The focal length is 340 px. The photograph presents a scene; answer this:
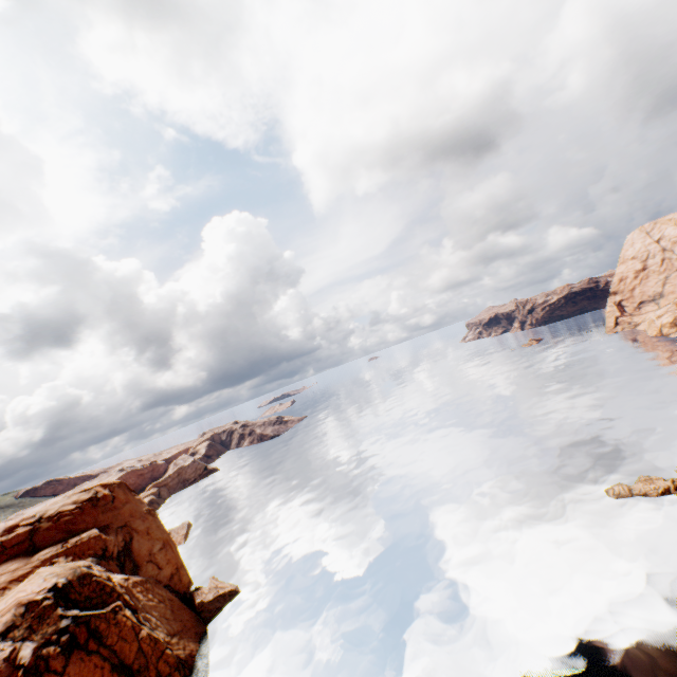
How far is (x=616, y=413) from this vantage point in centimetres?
5409

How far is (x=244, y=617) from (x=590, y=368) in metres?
84.6

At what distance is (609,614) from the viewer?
81.9 feet

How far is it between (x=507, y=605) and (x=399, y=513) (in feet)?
69.7

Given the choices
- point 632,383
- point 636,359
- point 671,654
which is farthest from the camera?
point 636,359

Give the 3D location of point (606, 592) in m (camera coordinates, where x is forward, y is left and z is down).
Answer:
(26.58, -21.05, 19.98)

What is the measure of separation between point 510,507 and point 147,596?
4336 centimetres

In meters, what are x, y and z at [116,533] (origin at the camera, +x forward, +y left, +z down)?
(44.22, 28.95, 25.49)

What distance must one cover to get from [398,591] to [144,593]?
28291 mm

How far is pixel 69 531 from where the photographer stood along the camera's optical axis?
41719 millimetres

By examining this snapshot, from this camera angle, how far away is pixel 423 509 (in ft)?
157

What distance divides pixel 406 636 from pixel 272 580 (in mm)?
21985

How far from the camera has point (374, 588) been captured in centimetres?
3625

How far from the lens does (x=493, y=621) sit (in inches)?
1093

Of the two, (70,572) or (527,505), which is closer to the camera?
(70,572)

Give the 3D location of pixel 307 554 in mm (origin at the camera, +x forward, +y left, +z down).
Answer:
(47375, 4367, 30276)

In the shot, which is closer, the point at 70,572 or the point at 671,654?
the point at 671,654

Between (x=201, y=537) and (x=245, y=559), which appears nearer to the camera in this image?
(x=245, y=559)

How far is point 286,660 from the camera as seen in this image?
31562mm

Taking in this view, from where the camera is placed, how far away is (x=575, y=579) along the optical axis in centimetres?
2867

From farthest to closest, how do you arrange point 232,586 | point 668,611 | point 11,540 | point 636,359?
point 636,359, point 232,586, point 11,540, point 668,611

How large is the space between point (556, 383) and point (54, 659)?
89584 millimetres

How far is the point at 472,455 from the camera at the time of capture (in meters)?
58.4
